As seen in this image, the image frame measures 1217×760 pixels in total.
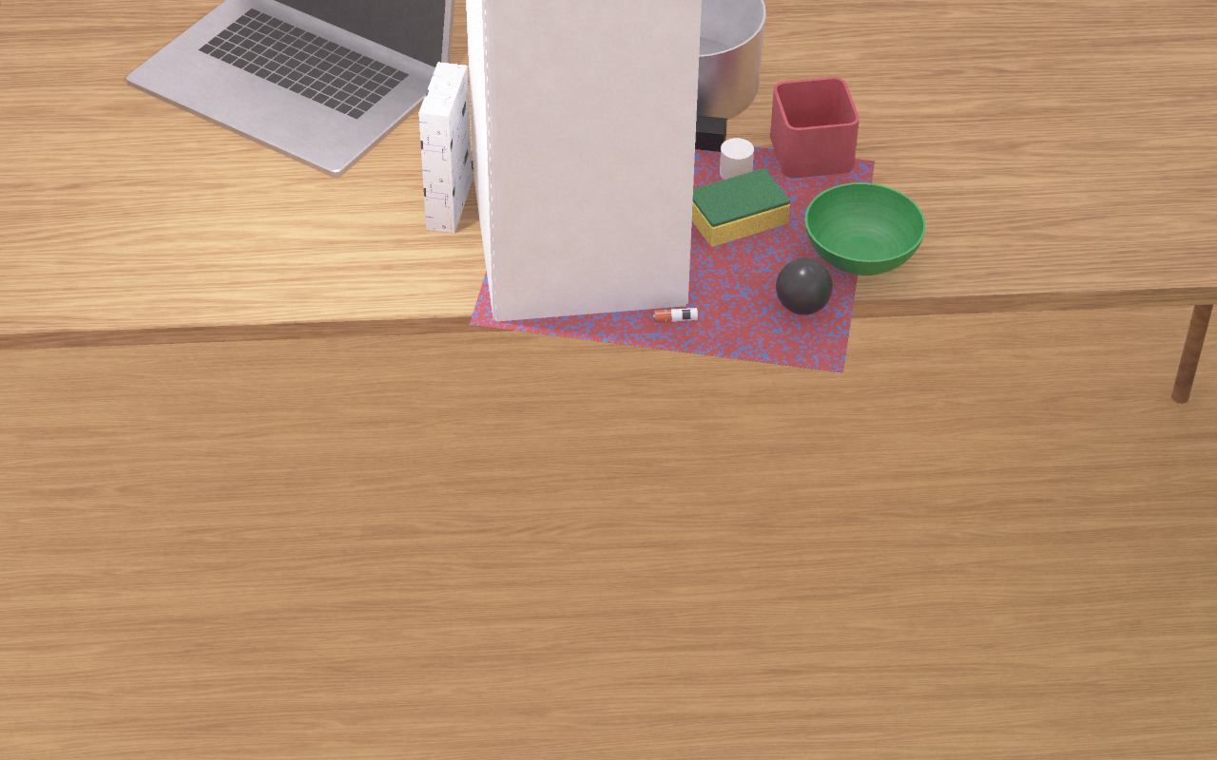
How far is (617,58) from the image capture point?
2.479 metres

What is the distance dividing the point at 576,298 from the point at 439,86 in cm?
30.1

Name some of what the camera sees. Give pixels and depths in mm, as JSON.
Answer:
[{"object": "cylinder", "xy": [736, 158], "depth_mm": 2883}, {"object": "box", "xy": [446, 146], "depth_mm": 2742}]

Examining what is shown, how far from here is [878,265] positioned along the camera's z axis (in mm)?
2735

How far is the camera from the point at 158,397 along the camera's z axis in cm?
375.4

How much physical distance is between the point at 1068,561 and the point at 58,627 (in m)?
1.511

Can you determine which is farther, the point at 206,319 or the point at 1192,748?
the point at 1192,748

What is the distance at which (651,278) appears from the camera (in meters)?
2.711

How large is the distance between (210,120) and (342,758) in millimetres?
917

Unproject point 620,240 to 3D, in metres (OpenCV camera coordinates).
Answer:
(0.014, -0.160, 2.663)

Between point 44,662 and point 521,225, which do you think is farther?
point 44,662

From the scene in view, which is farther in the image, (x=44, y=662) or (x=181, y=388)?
(x=181, y=388)

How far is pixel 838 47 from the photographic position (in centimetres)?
311.0

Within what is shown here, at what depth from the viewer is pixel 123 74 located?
305.6 cm

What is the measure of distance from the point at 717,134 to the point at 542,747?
923 mm

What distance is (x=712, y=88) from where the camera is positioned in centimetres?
294.7

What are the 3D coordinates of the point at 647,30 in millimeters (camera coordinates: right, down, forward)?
(42, -369, 2458)

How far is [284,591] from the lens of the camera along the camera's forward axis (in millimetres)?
3469
